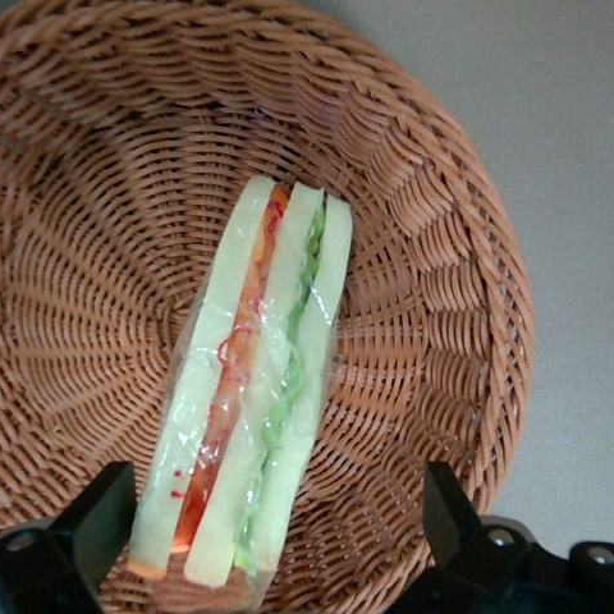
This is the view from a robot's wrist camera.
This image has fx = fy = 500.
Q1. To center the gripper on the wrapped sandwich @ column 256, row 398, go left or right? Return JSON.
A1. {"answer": "left"}

